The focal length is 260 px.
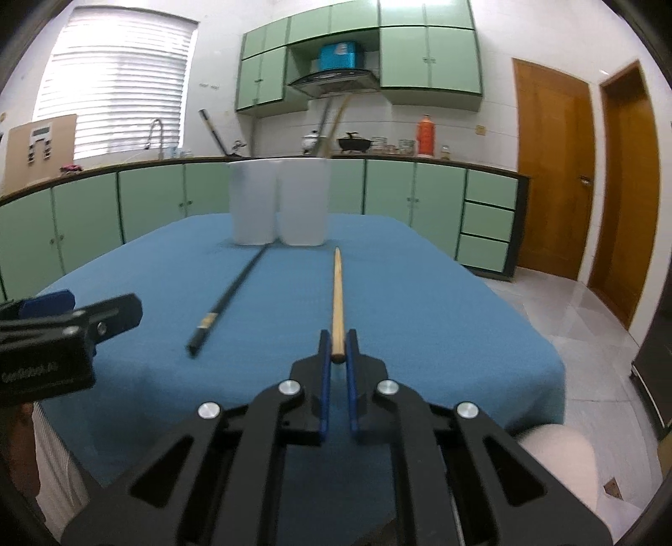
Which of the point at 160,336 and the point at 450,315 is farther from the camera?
the point at 450,315

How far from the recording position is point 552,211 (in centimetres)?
168.1

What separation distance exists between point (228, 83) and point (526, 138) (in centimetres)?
293.1

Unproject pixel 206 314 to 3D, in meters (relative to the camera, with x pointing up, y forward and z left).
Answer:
(-0.031, 0.184, 0.105)

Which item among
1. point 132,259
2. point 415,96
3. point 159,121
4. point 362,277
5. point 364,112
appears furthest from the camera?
point 364,112

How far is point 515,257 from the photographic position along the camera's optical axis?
1.519 m

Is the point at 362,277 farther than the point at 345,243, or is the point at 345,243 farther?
the point at 345,243

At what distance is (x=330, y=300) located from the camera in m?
0.218

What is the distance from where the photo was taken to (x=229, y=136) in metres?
2.222

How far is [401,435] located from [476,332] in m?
0.147

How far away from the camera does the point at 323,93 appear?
212.2 centimetres

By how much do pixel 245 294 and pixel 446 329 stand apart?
172 millimetres

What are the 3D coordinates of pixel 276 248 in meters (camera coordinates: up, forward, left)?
(0.039, 0.355, 0.088)

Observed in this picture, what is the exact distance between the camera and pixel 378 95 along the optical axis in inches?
78.42

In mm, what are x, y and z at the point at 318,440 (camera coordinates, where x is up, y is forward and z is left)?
(-51, 68, 6)

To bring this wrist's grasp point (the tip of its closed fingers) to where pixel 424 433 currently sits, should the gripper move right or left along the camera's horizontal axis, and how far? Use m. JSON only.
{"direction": "right", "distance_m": 0.023}

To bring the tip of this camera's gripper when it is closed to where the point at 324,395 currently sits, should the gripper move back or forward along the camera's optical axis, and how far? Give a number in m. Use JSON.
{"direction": "back", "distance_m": 0.047}

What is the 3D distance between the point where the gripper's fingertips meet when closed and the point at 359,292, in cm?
11.0

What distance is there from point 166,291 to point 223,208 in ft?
5.976

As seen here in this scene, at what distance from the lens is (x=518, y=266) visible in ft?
6.453

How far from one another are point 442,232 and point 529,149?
1.245 metres

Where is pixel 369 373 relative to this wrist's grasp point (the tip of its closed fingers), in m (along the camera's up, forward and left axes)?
(-0.001, -0.035, -0.011)

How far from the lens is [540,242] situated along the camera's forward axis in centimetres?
182.6

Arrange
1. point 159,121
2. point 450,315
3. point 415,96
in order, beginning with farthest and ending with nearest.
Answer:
1. point 415,96
2. point 159,121
3. point 450,315

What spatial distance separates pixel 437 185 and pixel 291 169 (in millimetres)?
1565

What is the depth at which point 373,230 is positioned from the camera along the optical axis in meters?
0.489
